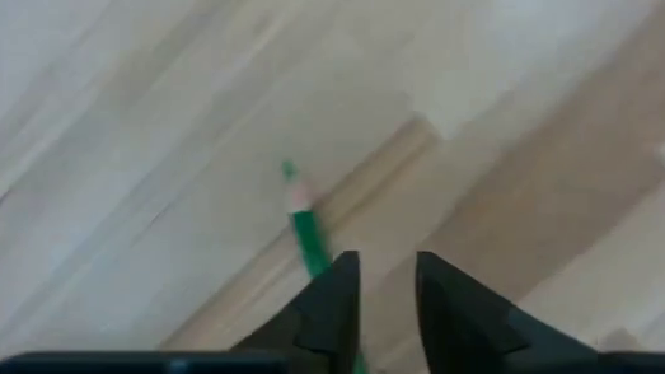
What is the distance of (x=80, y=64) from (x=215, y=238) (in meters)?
0.06

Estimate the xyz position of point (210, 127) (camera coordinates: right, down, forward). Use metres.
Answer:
(-0.034, -0.016, 0.117)

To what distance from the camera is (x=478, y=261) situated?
0.12 meters

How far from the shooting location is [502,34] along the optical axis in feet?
0.36

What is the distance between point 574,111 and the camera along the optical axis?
113mm

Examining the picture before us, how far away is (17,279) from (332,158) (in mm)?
102

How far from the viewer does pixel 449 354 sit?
7.1 centimetres

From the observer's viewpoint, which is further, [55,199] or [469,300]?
[55,199]

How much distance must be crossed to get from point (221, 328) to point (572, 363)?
0.366 ft

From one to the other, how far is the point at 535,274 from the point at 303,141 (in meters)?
0.08

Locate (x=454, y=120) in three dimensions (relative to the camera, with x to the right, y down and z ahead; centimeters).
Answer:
(3.4, -1.9, 11.4)

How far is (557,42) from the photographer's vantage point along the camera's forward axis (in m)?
0.11

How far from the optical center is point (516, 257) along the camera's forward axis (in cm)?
12.3

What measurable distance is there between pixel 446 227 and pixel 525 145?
0.03 m

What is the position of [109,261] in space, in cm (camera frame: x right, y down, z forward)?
(-6.7, 2.2, 12.6)

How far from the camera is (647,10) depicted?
0.349ft

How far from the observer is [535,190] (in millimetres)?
118

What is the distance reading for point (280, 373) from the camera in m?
0.03

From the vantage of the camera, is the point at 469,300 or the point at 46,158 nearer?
the point at 469,300

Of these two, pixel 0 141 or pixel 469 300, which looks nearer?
pixel 469 300
